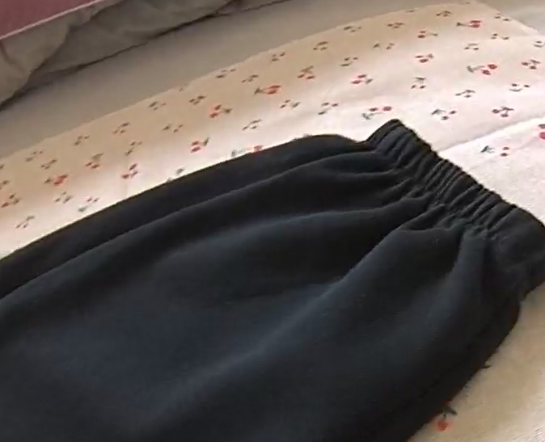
farther of point (344, 306) and the elastic waistband at (454, 179): The elastic waistband at (454, 179).
camera depth of point (274, 94): 38.5 cm.
estimated depth of point (125, 401): 20.6 cm.
farther from viewpoint point (271, 103) vs point (229, 373): Point (271, 103).
